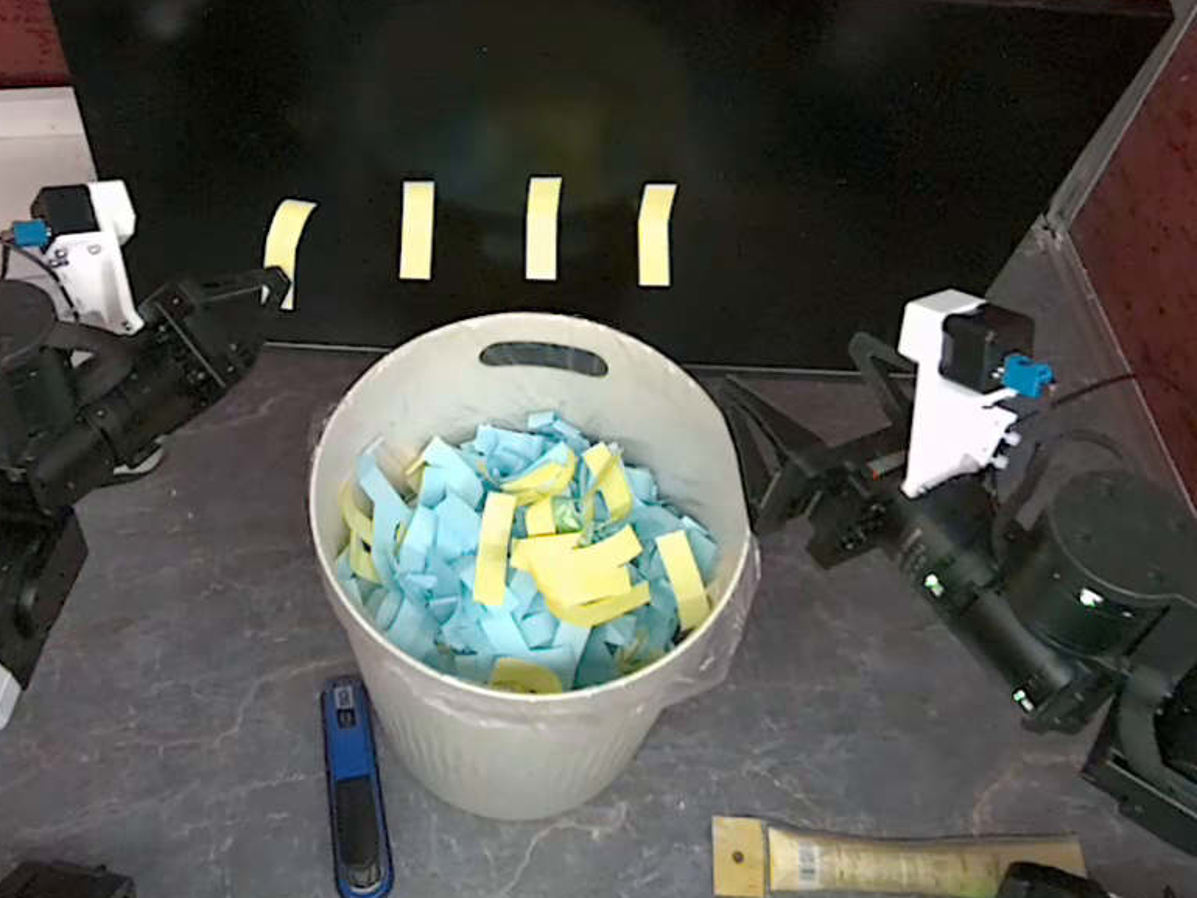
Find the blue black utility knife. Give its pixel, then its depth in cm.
(351, 746), 83.0 cm
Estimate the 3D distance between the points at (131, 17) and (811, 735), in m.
0.721
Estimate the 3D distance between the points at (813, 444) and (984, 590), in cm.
9.6
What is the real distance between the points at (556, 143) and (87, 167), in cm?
39.1
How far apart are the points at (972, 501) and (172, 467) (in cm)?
71.3
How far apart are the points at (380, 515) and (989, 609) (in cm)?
39.9
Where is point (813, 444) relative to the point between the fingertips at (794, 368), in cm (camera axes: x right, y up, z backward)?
-1.5, -3.1, 8.5
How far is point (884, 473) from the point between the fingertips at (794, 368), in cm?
10.4
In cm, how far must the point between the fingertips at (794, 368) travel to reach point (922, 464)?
10.6
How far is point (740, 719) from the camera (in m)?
0.876
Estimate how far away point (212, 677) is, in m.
0.895
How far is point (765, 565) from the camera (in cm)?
64.6
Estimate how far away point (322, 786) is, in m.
0.836
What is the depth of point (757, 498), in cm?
56.8
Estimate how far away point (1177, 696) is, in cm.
45.4
